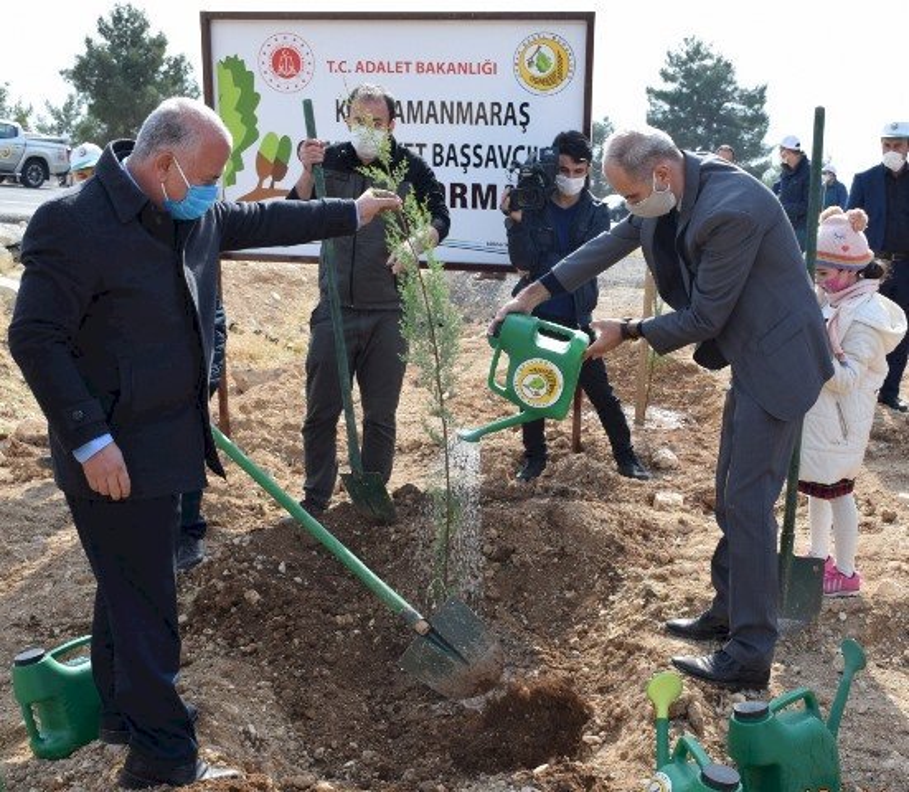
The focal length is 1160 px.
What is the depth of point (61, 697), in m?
3.637
